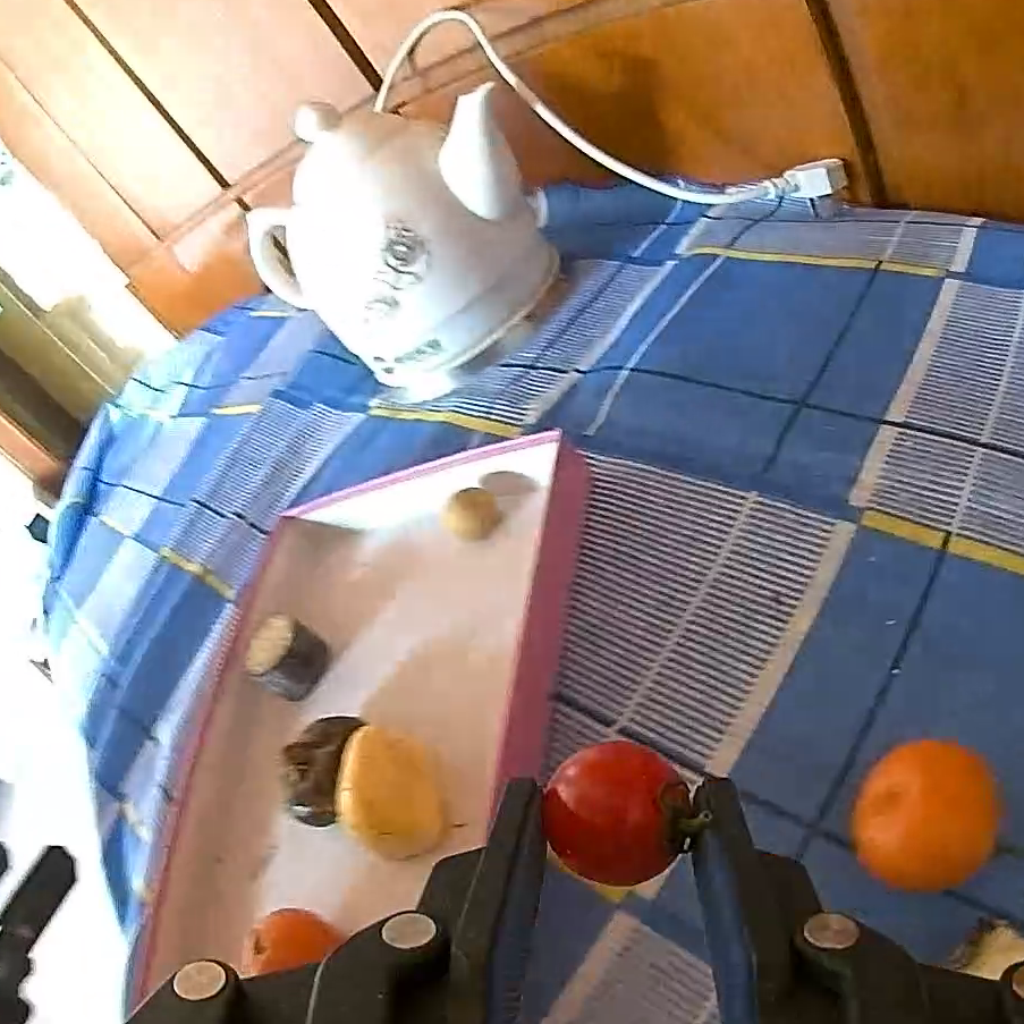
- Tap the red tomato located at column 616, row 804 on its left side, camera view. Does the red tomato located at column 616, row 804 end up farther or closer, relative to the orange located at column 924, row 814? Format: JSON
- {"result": "closer"}
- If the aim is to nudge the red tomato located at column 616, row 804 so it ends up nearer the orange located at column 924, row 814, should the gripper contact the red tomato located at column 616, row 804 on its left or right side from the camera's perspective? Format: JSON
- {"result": "left"}
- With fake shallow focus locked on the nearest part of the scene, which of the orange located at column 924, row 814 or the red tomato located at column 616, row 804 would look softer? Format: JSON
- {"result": "the orange"}
